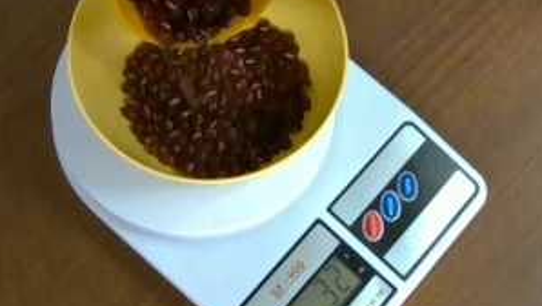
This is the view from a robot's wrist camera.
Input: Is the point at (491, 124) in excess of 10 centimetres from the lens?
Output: Yes.
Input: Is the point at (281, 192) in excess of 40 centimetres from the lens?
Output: No.
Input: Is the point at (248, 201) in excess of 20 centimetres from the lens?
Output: Yes.
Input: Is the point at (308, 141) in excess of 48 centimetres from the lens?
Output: No.
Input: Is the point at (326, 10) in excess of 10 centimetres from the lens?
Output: Yes.
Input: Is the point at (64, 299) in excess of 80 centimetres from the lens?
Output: No.
